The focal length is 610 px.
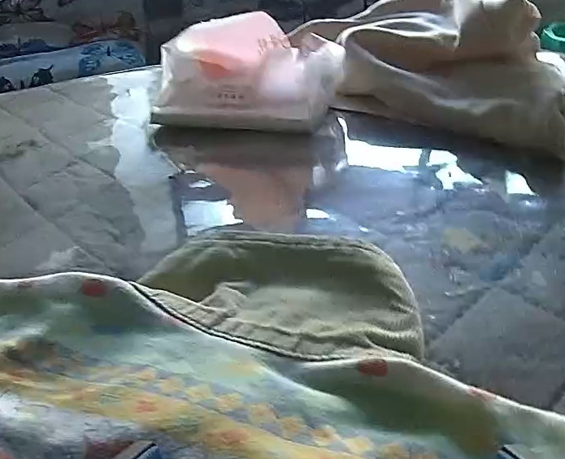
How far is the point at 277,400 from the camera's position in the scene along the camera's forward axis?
0.177 metres

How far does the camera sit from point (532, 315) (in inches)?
8.90

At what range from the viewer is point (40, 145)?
1.428 feet

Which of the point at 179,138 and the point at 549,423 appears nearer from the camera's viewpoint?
the point at 549,423

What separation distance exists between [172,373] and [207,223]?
0.433ft

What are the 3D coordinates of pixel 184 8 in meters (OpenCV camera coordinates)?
(-0.303, -0.676, 1.745)

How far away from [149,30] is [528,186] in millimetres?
1675

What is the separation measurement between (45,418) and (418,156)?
0.259m

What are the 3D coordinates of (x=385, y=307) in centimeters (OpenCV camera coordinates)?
(3.7, 2.8, 21.4)

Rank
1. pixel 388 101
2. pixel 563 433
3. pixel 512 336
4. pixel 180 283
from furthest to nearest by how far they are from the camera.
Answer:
1. pixel 388 101
2. pixel 180 283
3. pixel 512 336
4. pixel 563 433

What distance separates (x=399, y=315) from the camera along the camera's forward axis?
0.686 feet

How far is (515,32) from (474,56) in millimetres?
36

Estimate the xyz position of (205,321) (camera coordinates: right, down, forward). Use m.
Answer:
(-0.027, 0.032, 0.211)

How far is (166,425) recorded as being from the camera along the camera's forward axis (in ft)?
0.535

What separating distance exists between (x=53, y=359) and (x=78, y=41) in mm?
1710

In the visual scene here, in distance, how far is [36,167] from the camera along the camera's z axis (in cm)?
40.0

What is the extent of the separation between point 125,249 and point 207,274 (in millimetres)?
71

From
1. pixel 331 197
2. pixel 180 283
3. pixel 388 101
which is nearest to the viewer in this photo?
pixel 180 283

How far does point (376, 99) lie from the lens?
0.412 metres

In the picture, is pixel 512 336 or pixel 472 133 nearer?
pixel 512 336

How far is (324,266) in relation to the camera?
235 millimetres

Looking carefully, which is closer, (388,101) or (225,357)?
(225,357)

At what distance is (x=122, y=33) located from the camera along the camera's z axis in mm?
1728
